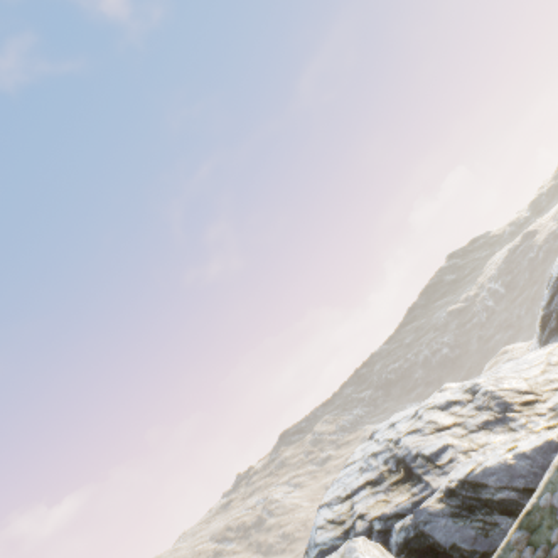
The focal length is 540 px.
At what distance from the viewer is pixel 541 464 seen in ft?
41.6

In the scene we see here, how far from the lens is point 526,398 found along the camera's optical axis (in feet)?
61.9

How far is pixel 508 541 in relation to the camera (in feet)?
33.0

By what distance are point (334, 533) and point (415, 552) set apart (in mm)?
4587

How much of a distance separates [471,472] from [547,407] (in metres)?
5.92

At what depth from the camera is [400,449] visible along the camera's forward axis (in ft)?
68.3

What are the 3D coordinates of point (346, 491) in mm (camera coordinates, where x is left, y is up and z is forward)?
(-2751, -8249, 21559)

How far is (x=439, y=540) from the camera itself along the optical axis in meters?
13.1

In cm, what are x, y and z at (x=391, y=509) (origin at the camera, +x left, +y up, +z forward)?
(-363, -718, 1718)

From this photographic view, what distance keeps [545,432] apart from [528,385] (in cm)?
636

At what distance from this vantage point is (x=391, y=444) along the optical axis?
22.2 metres

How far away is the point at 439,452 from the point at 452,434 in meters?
1.58

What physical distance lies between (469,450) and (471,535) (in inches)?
209

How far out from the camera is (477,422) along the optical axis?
1925 cm

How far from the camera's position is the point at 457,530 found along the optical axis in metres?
13.0

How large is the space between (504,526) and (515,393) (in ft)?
27.0

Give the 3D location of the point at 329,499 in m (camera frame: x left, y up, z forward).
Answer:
(-2.13, -8.74, 22.02)

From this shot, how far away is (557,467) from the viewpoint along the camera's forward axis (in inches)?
419
